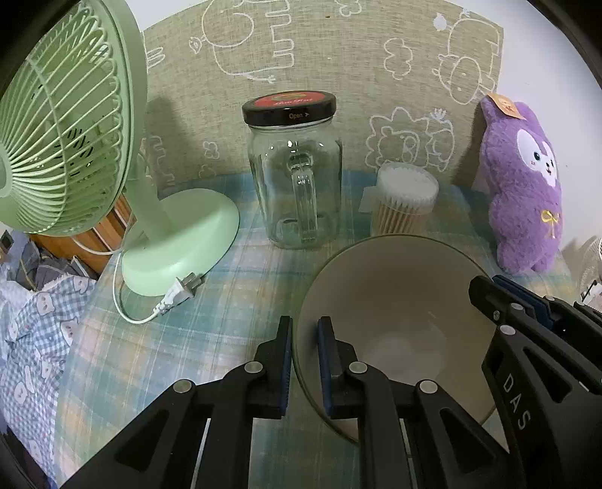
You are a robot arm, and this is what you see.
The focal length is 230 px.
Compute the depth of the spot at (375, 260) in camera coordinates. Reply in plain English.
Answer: In camera coordinates, the spot at (375, 260) has a depth of 13.7 cm.
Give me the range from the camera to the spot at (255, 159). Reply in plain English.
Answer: Relative to the camera, the spot at (255, 159) sits at a depth of 16.0 cm.
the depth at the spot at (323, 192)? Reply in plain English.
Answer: The distance between the lens and the spot at (323, 192) is 16.9 cm.
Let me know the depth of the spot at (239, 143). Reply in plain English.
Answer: The z-distance from the camera to the spot at (239, 143) is 28.0 cm.
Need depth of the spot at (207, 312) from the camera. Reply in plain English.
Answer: The z-distance from the camera to the spot at (207, 312) is 19.5 cm.
